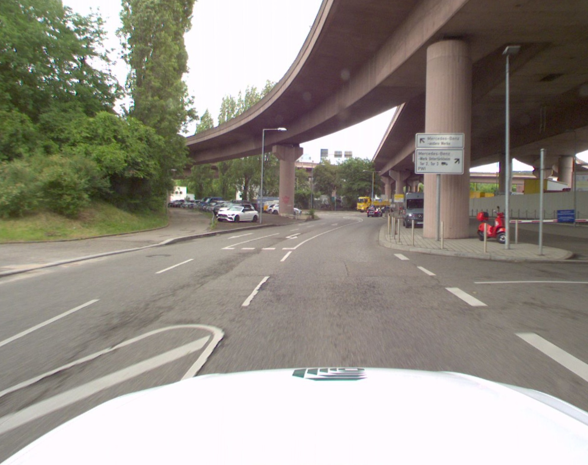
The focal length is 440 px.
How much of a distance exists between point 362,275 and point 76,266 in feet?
25.7

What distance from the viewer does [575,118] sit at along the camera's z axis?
43.3m

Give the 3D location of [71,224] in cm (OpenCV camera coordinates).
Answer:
(-1024, -44, 2120)

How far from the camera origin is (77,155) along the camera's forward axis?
73.3 feet

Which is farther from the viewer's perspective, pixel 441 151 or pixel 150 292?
pixel 441 151

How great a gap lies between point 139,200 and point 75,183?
26.0 feet

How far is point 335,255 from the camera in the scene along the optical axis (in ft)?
46.4

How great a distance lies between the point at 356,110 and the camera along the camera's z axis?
35.2 metres

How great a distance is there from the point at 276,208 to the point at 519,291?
56603 millimetres

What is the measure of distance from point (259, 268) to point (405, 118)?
46581 millimetres

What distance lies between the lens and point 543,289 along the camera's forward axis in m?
8.00

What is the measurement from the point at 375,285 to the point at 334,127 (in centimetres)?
3722

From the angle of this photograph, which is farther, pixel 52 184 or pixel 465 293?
pixel 52 184

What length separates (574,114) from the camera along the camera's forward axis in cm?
4347

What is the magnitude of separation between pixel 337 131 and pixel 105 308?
42.5m

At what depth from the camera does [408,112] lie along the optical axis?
49.1 metres

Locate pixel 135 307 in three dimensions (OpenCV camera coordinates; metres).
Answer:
(-2.48, 1.15, 7.23)

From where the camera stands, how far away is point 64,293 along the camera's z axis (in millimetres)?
8534

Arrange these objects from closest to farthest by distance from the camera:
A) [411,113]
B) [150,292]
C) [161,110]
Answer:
[150,292]
[161,110]
[411,113]

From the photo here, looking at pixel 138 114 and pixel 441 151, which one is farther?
pixel 138 114

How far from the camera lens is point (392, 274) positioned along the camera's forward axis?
9.89 metres

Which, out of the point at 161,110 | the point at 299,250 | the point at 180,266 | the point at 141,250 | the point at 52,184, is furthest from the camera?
the point at 161,110

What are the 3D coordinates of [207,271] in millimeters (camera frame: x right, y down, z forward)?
(-2096, 919, 11122)
